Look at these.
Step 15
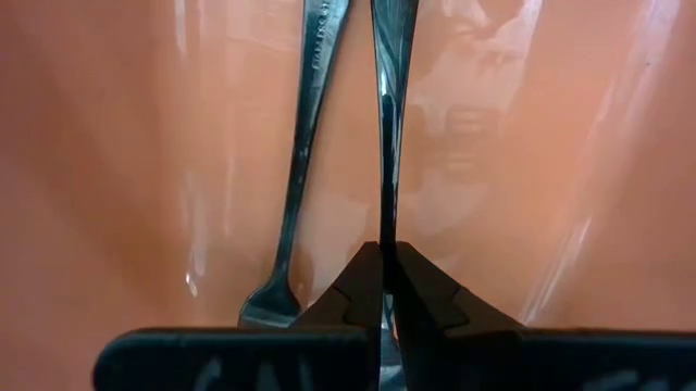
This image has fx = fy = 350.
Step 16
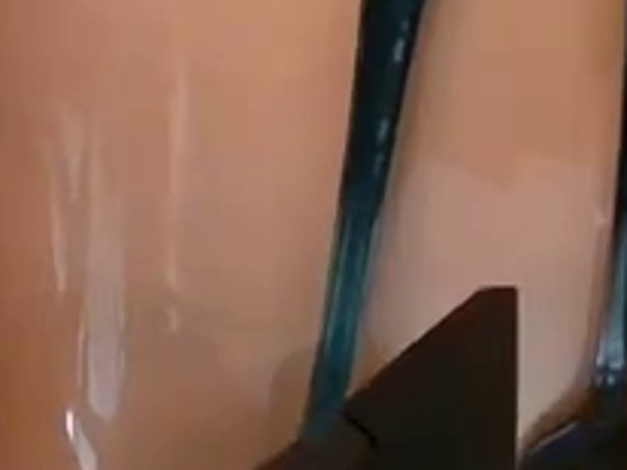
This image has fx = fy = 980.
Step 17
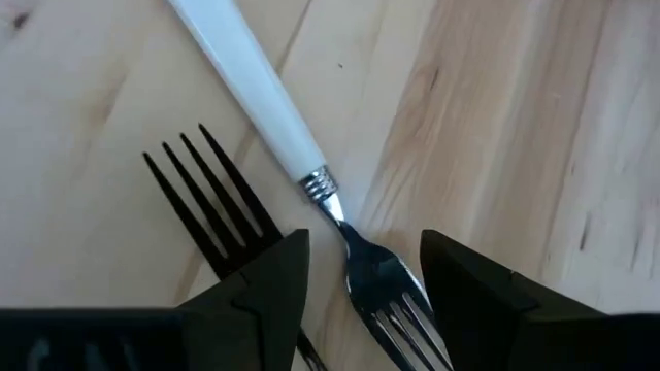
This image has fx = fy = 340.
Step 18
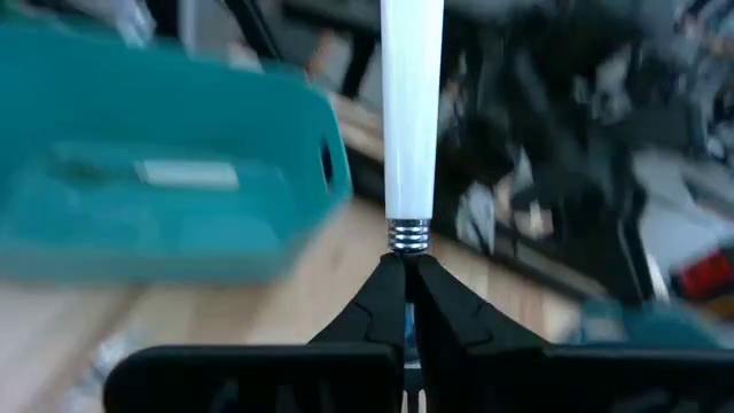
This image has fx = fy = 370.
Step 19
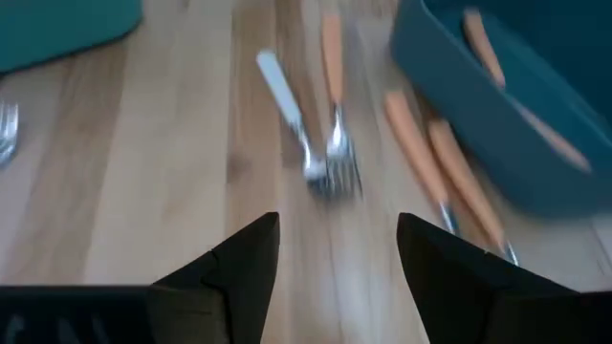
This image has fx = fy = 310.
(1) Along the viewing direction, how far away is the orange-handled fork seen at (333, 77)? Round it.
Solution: 29 cm
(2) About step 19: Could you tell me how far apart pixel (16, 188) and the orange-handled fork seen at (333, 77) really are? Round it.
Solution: 25 cm
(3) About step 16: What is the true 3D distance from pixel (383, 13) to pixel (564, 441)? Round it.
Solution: 7 cm
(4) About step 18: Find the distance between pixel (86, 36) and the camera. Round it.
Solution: 29 cm
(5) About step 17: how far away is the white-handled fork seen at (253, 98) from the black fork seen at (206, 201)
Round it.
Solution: 4 cm
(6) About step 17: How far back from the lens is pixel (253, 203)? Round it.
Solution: 11 cm
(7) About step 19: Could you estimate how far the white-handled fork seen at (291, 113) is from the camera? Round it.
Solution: 26 cm
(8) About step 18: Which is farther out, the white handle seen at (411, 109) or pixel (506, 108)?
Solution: pixel (506, 108)
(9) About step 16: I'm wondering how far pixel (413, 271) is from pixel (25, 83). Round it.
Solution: 5 cm
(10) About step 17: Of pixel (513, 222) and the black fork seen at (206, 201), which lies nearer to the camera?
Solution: the black fork seen at (206, 201)
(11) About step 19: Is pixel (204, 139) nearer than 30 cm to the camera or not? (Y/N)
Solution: Y
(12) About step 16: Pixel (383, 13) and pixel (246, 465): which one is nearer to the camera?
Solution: pixel (383, 13)
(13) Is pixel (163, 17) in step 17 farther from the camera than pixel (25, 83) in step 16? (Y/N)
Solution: N
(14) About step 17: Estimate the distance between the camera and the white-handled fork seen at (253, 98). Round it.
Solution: 10 cm
